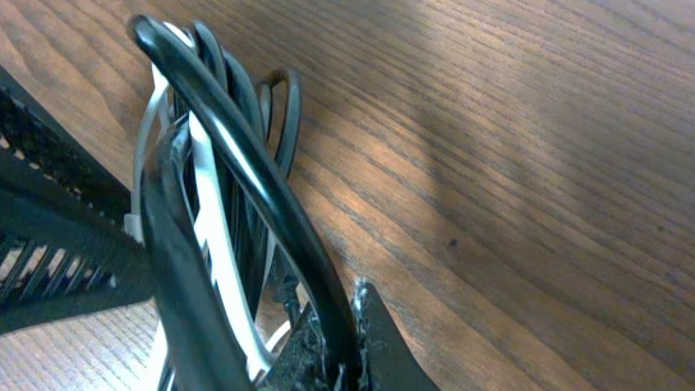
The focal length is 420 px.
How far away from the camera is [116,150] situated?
221 mm

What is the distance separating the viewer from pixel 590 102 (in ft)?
0.68

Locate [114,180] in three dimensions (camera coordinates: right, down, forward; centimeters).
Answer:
(-7.9, -0.5, 13.8)

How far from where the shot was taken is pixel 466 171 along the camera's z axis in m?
0.20

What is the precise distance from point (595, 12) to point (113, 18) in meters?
0.28

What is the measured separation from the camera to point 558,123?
8.12 inches

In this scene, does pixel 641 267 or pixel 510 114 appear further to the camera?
pixel 510 114

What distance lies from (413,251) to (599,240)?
0.273 ft

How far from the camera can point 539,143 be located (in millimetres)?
204

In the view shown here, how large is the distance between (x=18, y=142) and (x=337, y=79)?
14.7cm

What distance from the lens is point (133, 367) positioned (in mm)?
187

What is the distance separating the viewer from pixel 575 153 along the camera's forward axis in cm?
20.1

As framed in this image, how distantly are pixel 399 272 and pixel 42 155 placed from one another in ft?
0.47

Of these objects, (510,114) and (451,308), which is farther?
(510,114)

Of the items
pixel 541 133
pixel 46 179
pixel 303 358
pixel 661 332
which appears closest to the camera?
pixel 303 358

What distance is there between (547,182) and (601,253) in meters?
0.04

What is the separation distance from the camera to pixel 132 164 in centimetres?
21.7

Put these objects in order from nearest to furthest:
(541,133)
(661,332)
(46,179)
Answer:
(46,179), (661,332), (541,133)

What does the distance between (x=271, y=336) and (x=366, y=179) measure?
3.34 inches

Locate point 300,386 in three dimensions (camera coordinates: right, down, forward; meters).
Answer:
(-0.007, 0.029, 0.063)

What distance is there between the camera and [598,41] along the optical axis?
0.715 ft

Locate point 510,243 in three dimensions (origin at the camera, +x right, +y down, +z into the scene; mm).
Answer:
(74, 22, 191)
